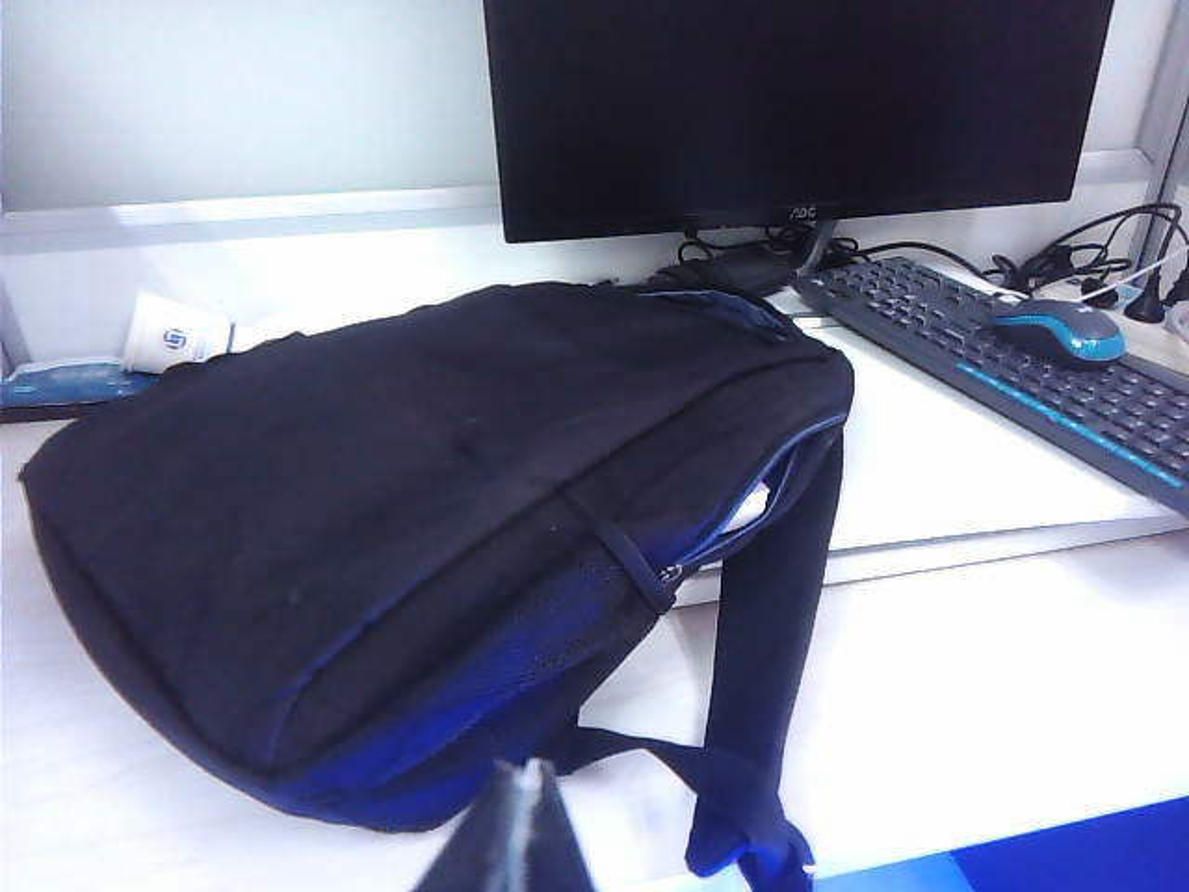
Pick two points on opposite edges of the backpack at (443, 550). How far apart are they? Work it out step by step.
True size ≈ 40.8 cm
Edge pixels: (30, 516), (821, 581)
Size in pixels = √((821 − 30)² + (581 − 516)²) = 794 px
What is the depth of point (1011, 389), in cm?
60.7
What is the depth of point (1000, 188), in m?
0.780
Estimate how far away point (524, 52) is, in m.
0.655
